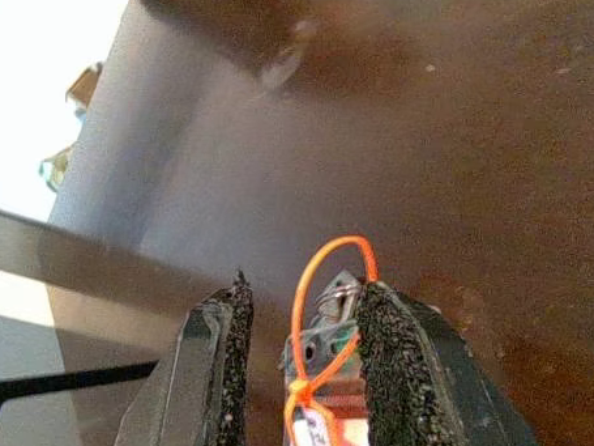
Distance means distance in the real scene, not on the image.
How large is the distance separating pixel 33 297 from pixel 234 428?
67.2cm

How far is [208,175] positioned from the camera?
0.290 m

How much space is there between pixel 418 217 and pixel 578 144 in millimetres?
44

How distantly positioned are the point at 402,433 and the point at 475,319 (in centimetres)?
5.3

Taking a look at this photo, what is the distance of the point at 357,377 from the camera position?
127 millimetres

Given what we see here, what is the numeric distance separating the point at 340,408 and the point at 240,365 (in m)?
0.050

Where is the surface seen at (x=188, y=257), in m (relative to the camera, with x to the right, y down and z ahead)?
(-0.058, 0.018, 0.278)

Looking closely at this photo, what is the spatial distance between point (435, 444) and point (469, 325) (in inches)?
2.38

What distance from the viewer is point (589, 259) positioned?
11.1 cm

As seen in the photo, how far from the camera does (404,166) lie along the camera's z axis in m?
0.164

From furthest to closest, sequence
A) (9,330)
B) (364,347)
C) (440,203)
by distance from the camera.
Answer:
(9,330) > (440,203) > (364,347)

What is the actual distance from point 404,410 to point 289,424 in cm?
6.5

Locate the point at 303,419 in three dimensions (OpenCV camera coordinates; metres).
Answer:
(0.001, 0.051, 0.136)

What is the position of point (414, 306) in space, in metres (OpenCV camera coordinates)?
(0.021, 0.015, 0.096)

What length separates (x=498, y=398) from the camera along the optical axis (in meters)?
0.079

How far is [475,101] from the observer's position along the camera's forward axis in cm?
14.9

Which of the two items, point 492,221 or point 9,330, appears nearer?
point 492,221

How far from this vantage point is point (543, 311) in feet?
0.374

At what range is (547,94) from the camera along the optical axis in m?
0.132

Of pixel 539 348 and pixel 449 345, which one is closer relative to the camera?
pixel 449 345

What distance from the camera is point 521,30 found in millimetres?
145

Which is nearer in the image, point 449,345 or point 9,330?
point 449,345

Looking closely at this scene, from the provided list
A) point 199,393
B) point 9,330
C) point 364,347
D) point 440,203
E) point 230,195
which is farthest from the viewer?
point 9,330
